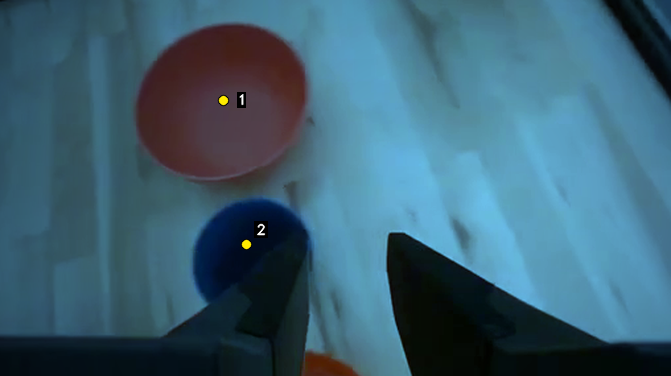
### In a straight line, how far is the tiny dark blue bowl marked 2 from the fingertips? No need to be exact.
Around 9 inches.

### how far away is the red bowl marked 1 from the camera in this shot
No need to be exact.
Around 16 inches.

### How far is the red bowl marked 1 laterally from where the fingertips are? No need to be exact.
4 inches left.

